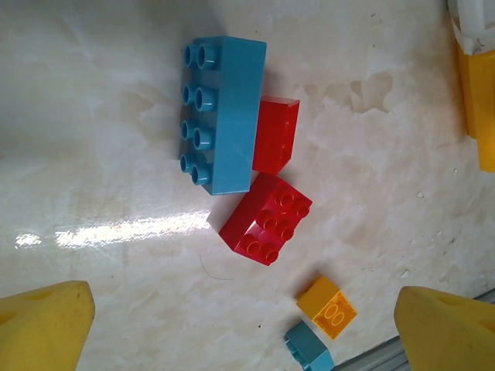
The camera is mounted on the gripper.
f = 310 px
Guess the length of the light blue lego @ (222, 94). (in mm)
I'd say 62 millimetres.

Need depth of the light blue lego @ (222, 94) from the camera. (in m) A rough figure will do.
The light blue lego @ (222, 94) sits about 0.12 metres away.

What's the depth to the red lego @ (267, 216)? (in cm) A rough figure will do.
It's 17 centimetres away.

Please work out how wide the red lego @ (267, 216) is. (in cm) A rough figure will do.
About 4 centimetres across.

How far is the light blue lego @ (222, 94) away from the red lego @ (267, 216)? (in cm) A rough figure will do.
My estimate is 7 centimetres.

